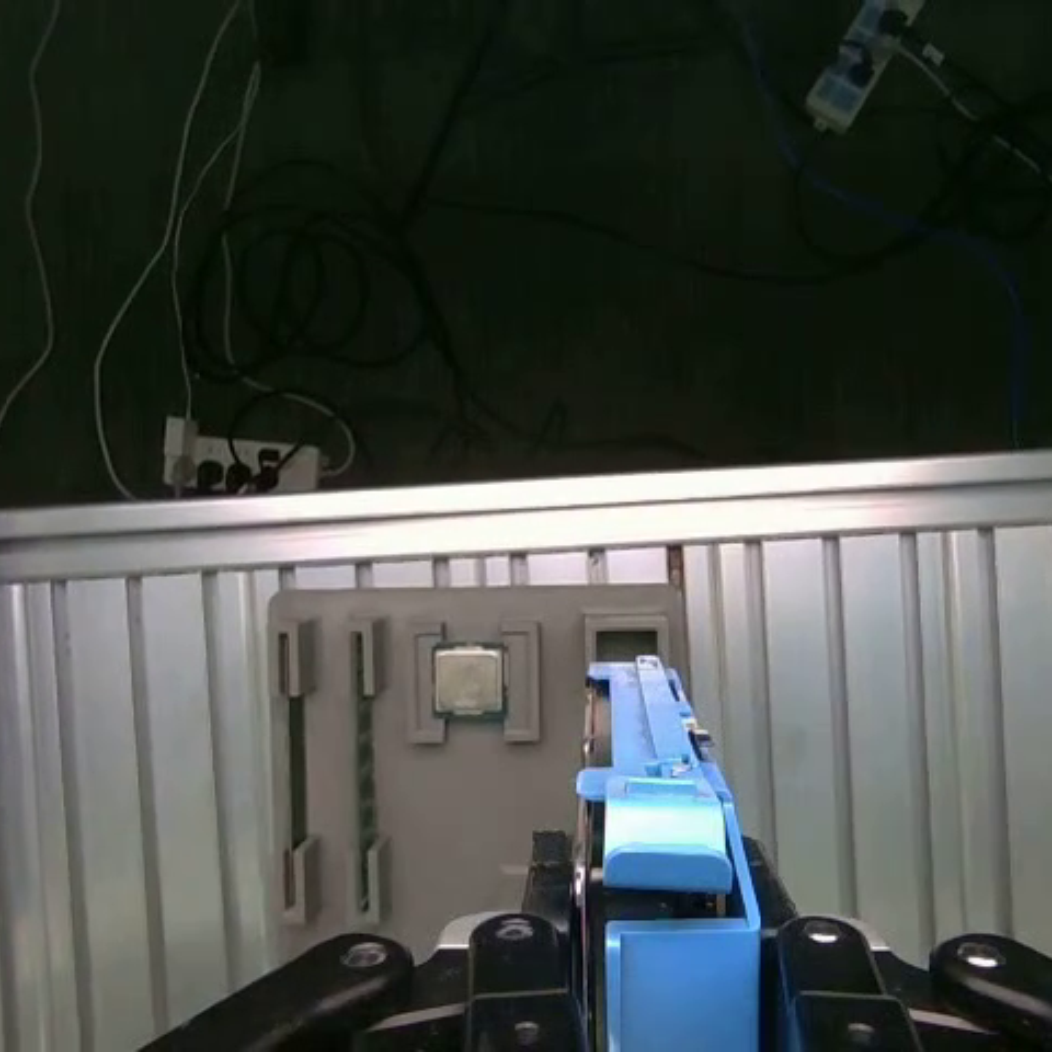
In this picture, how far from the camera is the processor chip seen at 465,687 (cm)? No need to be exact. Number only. 42
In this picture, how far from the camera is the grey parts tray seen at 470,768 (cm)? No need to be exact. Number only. 44
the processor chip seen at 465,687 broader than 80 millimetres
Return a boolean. false
